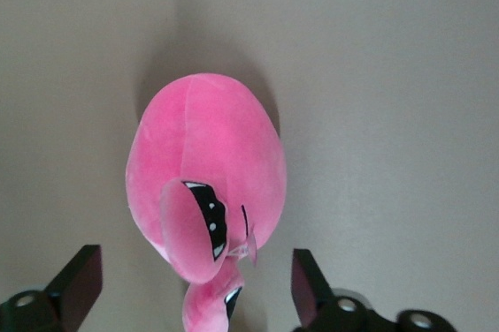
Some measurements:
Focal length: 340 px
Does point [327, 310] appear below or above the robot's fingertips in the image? below
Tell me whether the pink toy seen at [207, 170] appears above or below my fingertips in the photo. above
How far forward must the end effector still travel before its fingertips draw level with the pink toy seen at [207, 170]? 0.06 meters
